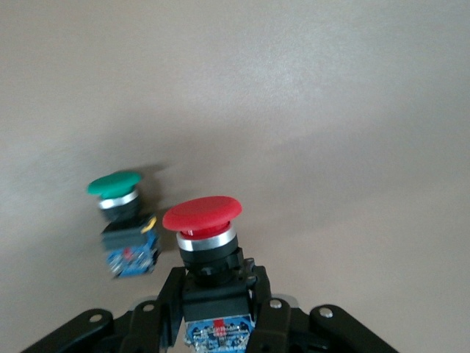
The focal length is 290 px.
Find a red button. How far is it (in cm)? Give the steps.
Pixel: (201, 218)
Endpoints: (165, 227), (241, 208)
Size in the image = √((241 - 165)² + (227 - 208)²) = 78 px
True size ≈ 3.9 cm
Depth = focal length × true size / size in the image = 290 × 3.9 / 78 = 14.5 cm
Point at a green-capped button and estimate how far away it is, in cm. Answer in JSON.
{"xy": [114, 185], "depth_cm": 21.0}
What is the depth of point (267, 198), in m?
0.25
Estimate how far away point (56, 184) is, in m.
0.24
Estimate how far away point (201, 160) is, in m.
0.24
